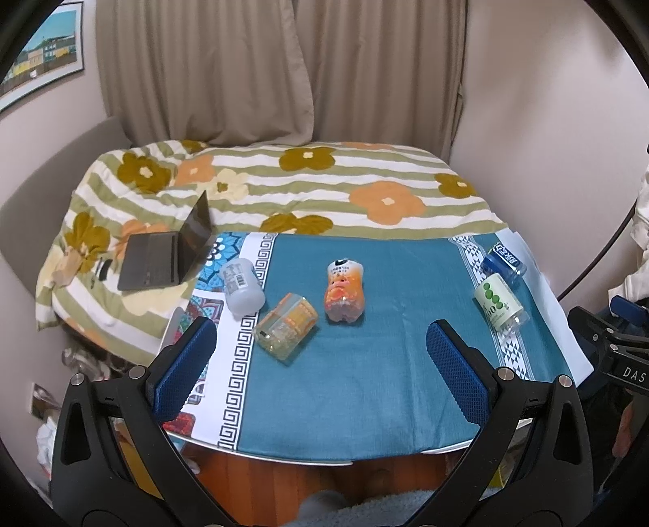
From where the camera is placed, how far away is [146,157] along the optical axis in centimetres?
101.7

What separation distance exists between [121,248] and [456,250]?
1062 millimetres

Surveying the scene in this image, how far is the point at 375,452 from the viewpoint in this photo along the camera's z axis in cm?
23.0

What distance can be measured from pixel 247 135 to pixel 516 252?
1.429 m

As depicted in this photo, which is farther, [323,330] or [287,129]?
[287,129]

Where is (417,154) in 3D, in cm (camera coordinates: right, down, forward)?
(53.6, -53.9, 127.3)

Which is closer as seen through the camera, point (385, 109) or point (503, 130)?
point (503, 130)

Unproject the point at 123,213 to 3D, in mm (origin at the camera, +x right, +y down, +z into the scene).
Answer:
(-821, -150, 786)

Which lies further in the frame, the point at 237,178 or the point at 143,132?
the point at 143,132

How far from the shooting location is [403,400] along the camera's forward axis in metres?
0.282

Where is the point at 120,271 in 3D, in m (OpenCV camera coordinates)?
(-0.638, 0.070, 0.601)

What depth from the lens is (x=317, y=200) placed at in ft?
3.028

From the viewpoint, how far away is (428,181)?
1.045 m

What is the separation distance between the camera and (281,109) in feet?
3.987

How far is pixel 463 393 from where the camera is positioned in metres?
0.070

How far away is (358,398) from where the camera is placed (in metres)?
0.287

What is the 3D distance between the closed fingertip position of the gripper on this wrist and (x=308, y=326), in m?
0.212

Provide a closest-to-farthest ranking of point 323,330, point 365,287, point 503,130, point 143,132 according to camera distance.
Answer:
1. point 323,330
2. point 365,287
3. point 503,130
4. point 143,132

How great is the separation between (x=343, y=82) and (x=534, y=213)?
46.54 inches

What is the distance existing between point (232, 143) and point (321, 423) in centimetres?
152.8

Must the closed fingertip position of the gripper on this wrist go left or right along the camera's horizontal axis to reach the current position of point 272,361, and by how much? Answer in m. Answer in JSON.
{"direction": "left", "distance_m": 0.070}

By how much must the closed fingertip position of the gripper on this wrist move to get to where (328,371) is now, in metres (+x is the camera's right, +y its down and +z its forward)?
(0.009, 0.133, 0.185)

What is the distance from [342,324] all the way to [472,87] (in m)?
1.459

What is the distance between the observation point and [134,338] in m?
0.563

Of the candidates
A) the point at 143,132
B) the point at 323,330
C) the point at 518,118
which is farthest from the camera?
the point at 143,132

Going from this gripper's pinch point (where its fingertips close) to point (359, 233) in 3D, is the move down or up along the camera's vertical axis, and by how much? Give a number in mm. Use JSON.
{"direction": "up", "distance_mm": 86}

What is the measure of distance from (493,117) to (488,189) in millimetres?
385
